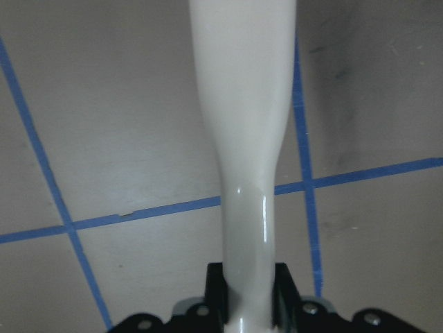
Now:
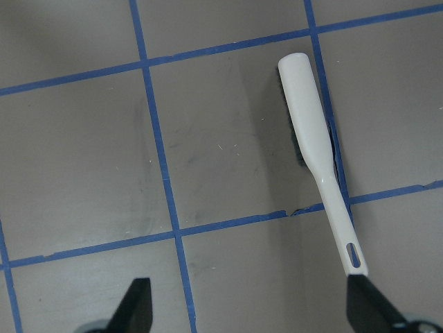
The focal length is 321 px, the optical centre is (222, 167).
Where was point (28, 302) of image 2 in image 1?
[105, 268]
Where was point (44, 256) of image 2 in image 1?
[120, 215]
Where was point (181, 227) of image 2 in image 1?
[315, 177]
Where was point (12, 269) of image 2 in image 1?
[78, 231]
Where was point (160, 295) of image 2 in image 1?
[280, 260]
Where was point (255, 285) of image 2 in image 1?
[408, 248]
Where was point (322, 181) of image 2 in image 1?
out of view
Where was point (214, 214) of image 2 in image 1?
[367, 158]
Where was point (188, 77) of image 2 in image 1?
out of view
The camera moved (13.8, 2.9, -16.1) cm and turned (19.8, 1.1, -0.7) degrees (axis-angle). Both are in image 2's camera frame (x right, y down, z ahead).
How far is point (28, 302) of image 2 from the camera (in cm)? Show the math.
Match in image 1: (105, 268)
Lens distortion: small
With the camera's turn undone = (105, 268) rotated by (-19.8, -1.1, 0.7) degrees = (72, 411)
Disparity in y = 411 - 302 = 109 px
Pixels from centre = 411 - 167 = 244 px
Depth = (focal length × move down - pixels from centre × move ahead) / disparity = (321 × 2.9 - 244 × (-16.1)) / 109 = (930.9 - (-3928.4)) / 109 = 4859.3 / 109 = 44.6 cm
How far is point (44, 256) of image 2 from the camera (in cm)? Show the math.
Match in image 1: (120, 215)
Lens distortion: small
With the camera's turn undone = (120, 215) rotated by (-19.8, -1.1, 0.7) degrees = (99, 339)
Disparity in y = 339 - 256 = 83 px
Pixels from centre = 339 - 167 = 172 px
Depth = (focal length × move down - pixels from centre × move ahead) / disparity = (321 × 2.9 - 172 × (-16.1)) / 83 = (930.9 - (-2769.2)) / 83 = 3700.1 / 83 = 44.6 cm
